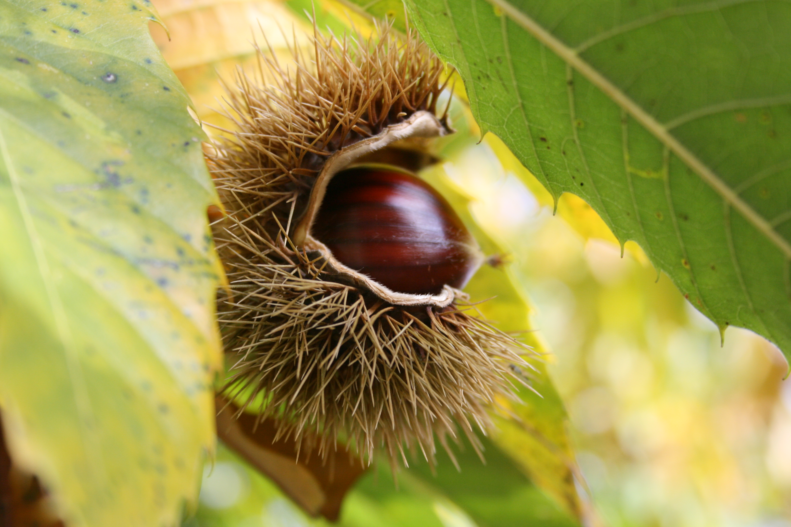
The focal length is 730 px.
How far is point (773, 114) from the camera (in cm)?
9.9
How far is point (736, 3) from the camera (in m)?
0.10
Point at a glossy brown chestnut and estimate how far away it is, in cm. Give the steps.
Pixel: (395, 231)
Opposite edges: (326, 194), (473, 272)
Span in the image = sqrt((473 - 326)**2 + (272 - 194)**2) = 166 px
Real span ~ 2.8 cm
Distance from the camera = focal length * real span / span in the image = 730 * 2.8 / 166 = 12.3 cm
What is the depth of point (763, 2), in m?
0.10
